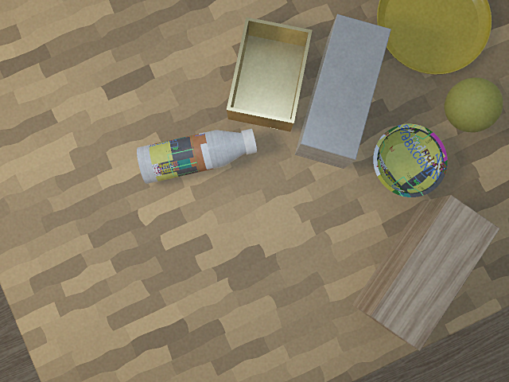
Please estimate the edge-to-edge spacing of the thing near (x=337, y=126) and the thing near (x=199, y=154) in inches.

1.9

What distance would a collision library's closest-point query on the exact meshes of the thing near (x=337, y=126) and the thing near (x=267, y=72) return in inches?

0.5

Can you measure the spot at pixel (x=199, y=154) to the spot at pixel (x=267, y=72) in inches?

5.8

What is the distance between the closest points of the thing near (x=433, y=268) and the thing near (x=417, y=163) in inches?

0.3

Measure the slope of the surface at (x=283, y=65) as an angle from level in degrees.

0

